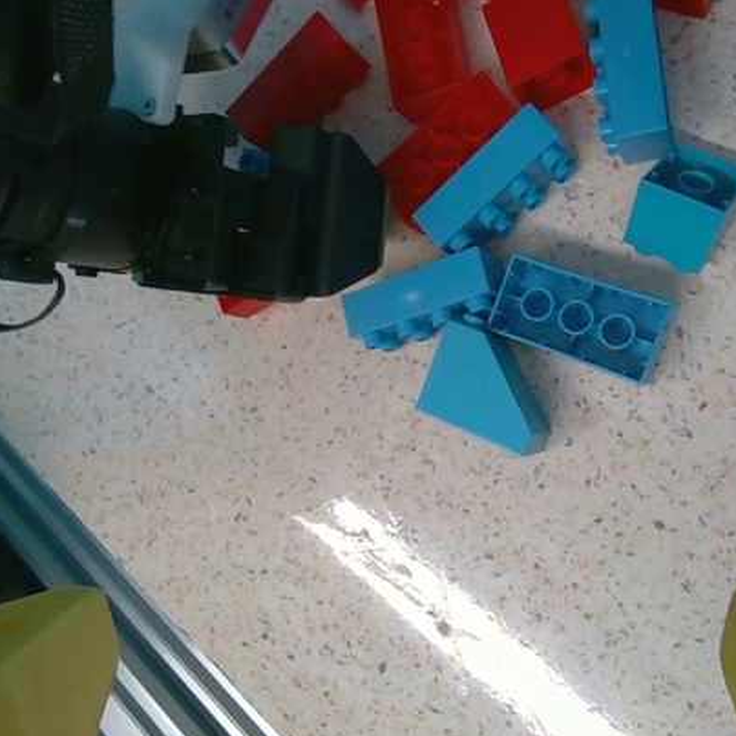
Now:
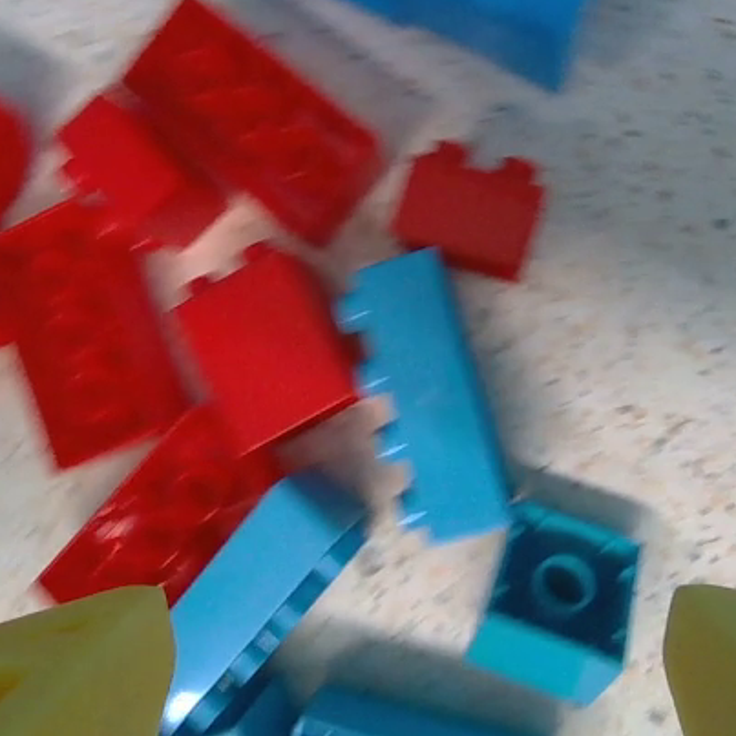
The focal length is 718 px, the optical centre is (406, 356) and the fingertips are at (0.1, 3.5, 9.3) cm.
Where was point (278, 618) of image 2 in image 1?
[511, 186]
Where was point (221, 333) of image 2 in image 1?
[506, 17]
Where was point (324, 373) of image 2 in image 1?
[565, 40]
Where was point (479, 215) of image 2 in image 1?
out of view
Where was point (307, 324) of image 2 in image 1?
[560, 11]
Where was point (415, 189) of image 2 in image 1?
out of view
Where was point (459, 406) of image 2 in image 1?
[649, 60]
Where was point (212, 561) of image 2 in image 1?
[476, 153]
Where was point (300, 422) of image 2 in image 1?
[545, 70]
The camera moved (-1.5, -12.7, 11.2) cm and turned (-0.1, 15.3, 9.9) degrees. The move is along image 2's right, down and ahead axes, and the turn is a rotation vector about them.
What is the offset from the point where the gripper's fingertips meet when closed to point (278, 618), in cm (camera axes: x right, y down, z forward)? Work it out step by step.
Match in image 1: (511, 186)
Lens distortion: small
Without the rotation = (511, 186) rotated by (0.1, -15.3, -9.9) degrees = (288, 185)
Shift in y = 185 − 618 = -433 px
Pixels from centre = 185 − 356 = -171 px
Depth = (focal length × move down − pixels from centre × move ahead) / shift = (718 × (-12.7) − (-171) × 11.2) / (-433) = (-9118.6 − (-1915.2)) / (-433) = -7203.4 / (-433) = 16.6 cm
Right of the camera = (x − centre x) × depth / focal length = (278 − 406) × 16.6 / 718 = -3.0 cm
Down from the camera = (y − centre y) × depth / focal length = (618 − 356) × 16.6 / 718 = 6.1 cm
From the fingertips = (right, down, depth) − fingertips = (-3.0, 6.1, 16.6) − (0.1, 3.5, 9.3) = (-3.1, 2.6, 7.3) cm
Between the fingers? no
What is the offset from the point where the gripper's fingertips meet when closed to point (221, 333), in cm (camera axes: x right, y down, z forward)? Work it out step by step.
Match in image 1: (506, 17)
Lens distortion: small
Without the rotation = (506, 17) rotated by (0.1, -15.3, -9.9) degrees = (253, 17)
Shift in y = 17 − 333 = -316 px
Pixels from centre = 17 − 356 = -339 px
Depth = (focal length × move down − pixels from centre × move ahead) / shift = (718 × (-12.7) − (-339) × 11.2) / (-316) = (-9118.6 − (-3796.8)) / (-316) = -5321.8 / (-316) = 16.8 cm
Right of the camera = (x − centre x) × depth / focal length = (221 − 406) × 16.8 / 718 = -4.3 cm
Down from the camera = (y − centre y) × depth / focal length = (333 − 356) × 16.8 / 718 = -0.5 cm
From the fingertips = (right, down, depth) − fingertips = (-4.3, -0.5, 16.8) − (0.1, 3.5, 9.3) = (-4.4, -4.0, 7.5) cm
Between the fingers? no
